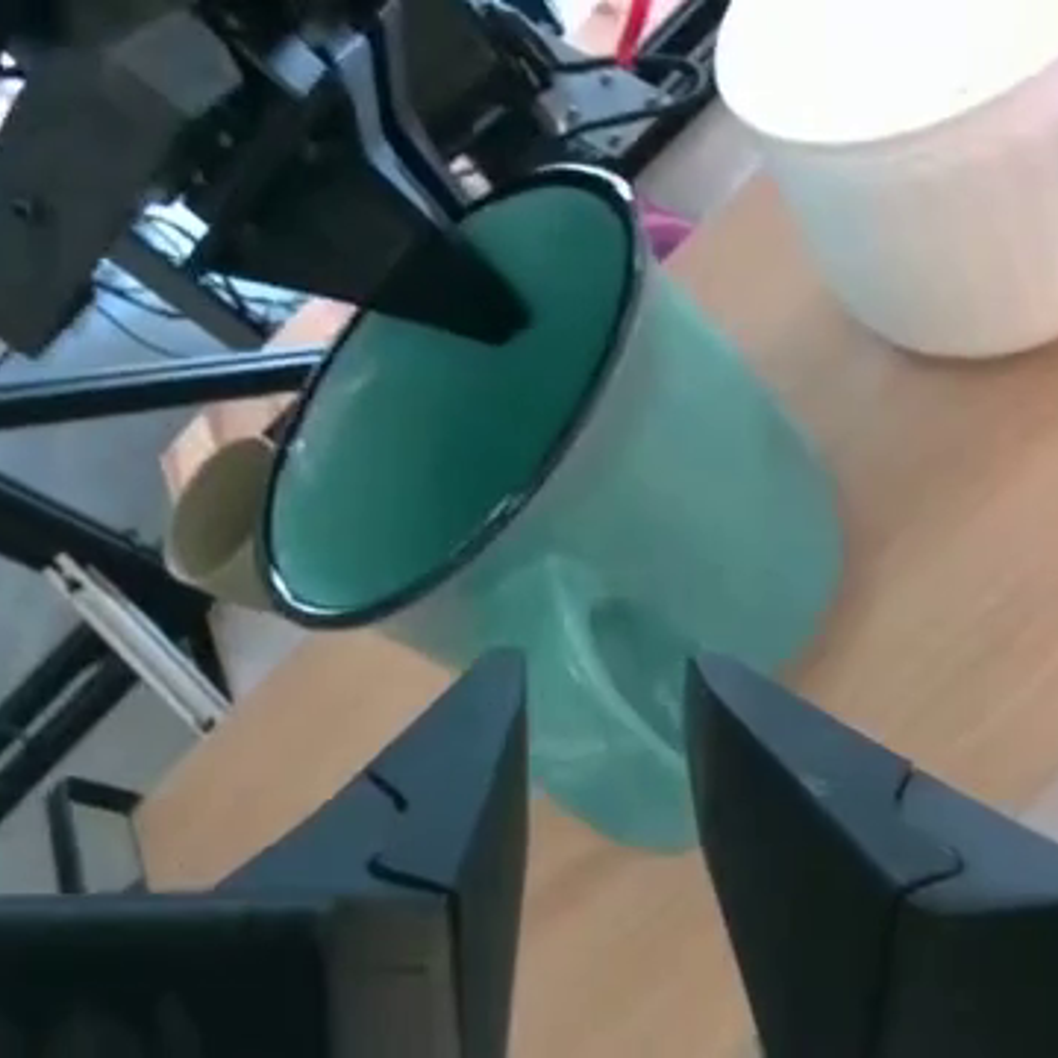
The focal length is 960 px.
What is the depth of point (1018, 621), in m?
0.208
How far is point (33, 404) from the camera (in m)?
0.508
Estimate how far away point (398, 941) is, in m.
0.042
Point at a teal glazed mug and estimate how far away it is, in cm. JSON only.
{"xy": [553, 495], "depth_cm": 16.6}
